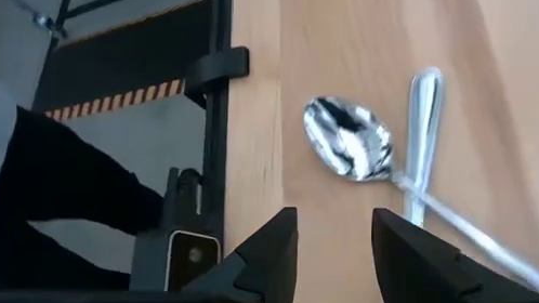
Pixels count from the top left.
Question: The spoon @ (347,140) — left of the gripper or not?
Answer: nope

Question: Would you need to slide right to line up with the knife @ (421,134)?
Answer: yep

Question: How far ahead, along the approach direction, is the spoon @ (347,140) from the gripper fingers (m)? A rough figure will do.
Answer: 0.10 m

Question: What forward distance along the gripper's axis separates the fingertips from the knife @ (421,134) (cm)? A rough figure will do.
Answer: 10 cm

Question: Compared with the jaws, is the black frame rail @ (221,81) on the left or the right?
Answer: left

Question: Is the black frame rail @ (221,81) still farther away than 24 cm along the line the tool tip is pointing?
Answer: nope

